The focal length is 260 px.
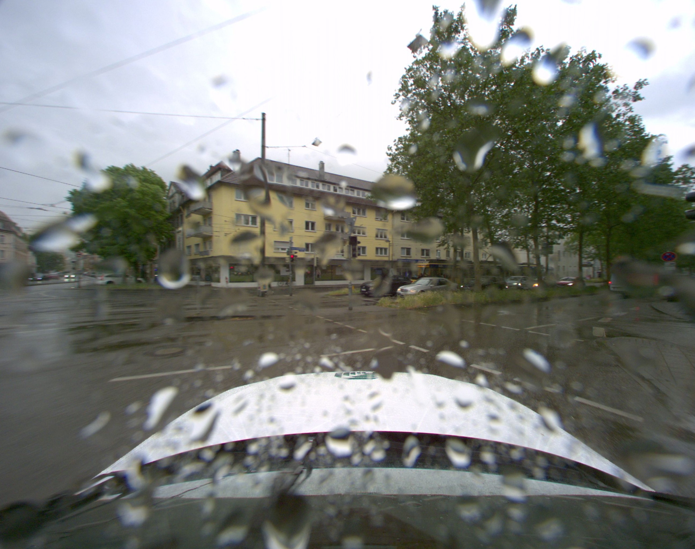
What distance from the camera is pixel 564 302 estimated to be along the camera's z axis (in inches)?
582

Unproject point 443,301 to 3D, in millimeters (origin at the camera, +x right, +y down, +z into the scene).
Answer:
(4604, 1433, 13196)

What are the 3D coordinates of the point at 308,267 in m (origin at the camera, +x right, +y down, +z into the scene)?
(-5.58, -0.70, 33.16)

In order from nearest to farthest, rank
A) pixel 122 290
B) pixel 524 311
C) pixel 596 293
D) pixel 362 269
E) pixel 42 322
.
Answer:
pixel 42 322 → pixel 524 311 → pixel 596 293 → pixel 122 290 → pixel 362 269

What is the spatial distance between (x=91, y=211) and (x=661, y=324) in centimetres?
4286

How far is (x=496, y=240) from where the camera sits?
1471 inches

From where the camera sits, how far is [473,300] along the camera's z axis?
13.8 metres

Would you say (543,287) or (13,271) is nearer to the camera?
(543,287)

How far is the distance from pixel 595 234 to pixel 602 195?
12284 millimetres

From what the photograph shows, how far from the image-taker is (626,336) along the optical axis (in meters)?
6.19

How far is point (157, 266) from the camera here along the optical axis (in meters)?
48.3

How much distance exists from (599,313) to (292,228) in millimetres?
28619

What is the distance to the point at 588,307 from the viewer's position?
1246cm

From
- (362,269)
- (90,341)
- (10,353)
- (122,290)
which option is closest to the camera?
(10,353)

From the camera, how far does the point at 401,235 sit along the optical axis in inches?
1640

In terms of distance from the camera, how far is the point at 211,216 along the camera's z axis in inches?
1085

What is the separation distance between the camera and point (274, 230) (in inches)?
1220

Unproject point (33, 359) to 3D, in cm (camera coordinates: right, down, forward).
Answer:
(-552, 148, 450)

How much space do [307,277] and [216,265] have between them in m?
14.8

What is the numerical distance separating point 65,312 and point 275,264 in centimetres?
2084

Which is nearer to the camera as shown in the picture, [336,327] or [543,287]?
[336,327]

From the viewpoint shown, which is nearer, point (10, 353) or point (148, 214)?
point (10, 353)

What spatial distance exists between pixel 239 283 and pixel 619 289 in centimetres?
3399
